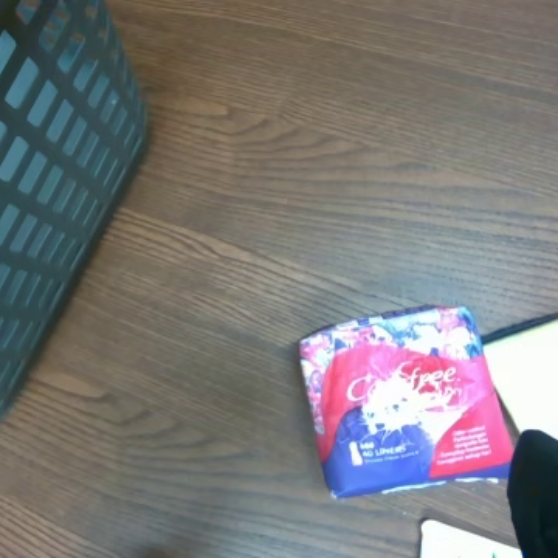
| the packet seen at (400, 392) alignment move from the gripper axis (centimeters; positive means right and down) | (11, 15) |
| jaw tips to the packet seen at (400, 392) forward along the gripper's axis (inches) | 8 |
